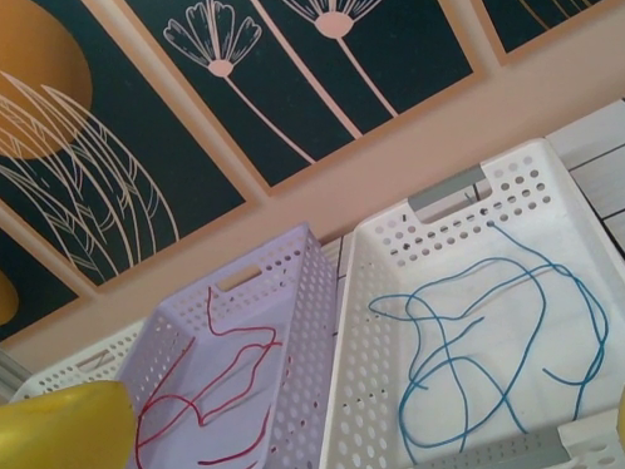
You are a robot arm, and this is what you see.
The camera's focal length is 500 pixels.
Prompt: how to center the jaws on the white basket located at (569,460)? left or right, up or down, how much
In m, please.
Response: right 0.099 and down 0.141

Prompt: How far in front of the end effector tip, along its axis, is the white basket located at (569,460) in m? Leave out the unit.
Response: 0.097

